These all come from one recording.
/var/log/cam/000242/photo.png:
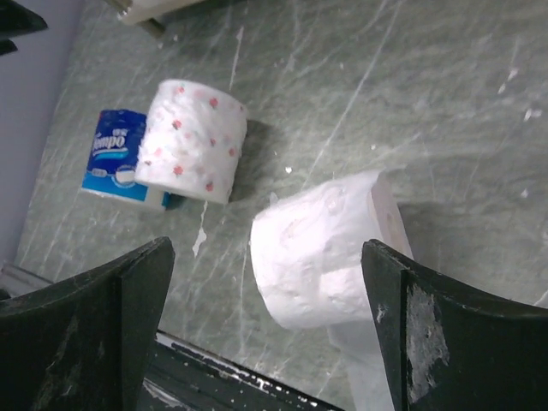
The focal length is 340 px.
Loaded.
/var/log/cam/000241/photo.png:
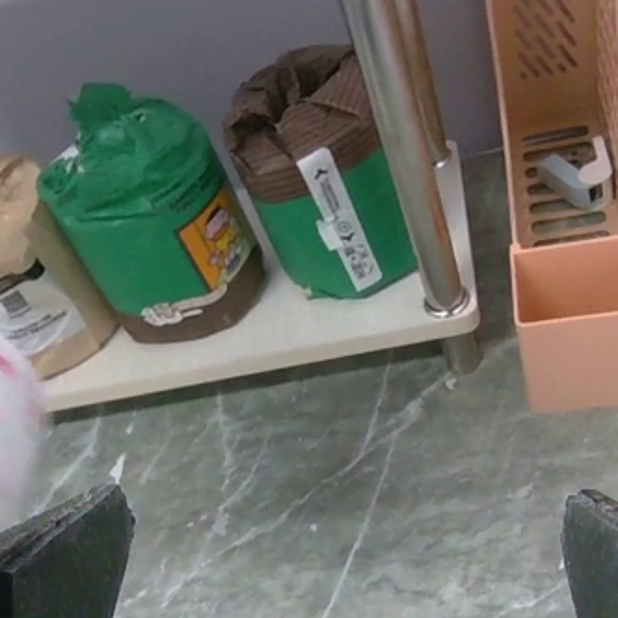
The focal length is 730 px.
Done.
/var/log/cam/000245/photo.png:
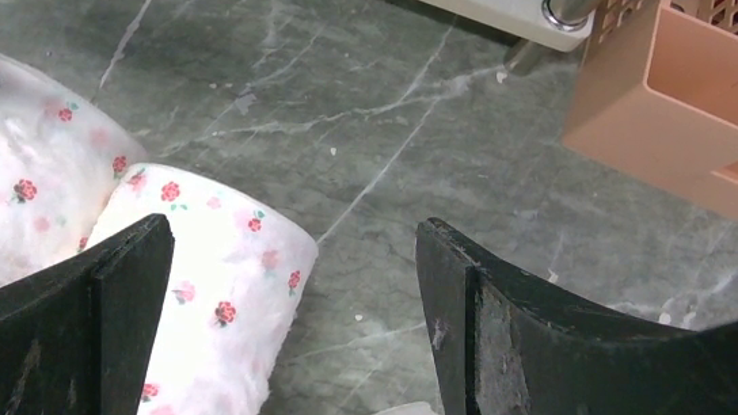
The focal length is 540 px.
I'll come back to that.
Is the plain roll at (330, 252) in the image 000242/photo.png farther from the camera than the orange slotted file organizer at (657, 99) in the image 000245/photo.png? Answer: no
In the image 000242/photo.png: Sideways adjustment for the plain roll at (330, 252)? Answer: right: 1.4 inches
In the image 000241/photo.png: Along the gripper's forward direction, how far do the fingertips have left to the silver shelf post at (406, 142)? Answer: roughly 10.4 inches
